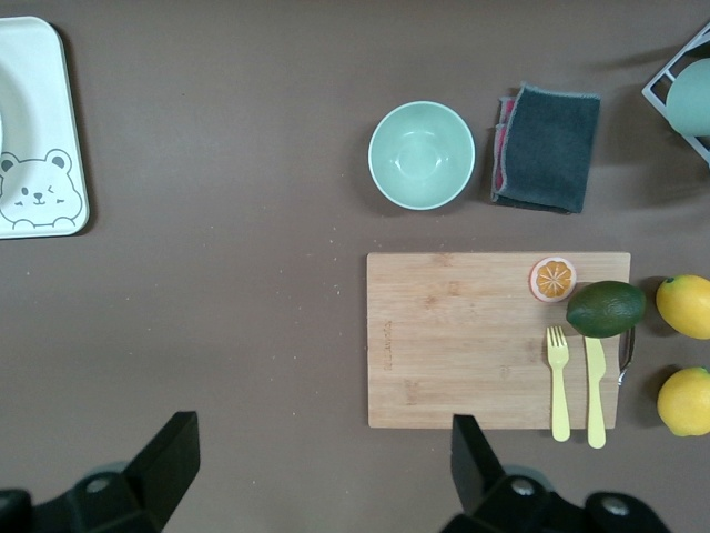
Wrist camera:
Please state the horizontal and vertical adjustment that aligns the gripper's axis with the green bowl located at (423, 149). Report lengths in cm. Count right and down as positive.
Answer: [9.4, -16.2]
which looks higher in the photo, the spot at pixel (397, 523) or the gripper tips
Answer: the gripper tips
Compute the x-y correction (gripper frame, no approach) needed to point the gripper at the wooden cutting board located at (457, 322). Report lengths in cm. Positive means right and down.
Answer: [14.3, 5.5]
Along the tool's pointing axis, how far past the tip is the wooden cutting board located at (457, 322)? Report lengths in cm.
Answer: 38.6
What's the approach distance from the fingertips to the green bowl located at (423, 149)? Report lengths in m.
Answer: 0.378
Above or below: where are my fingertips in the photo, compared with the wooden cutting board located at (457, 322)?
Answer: below
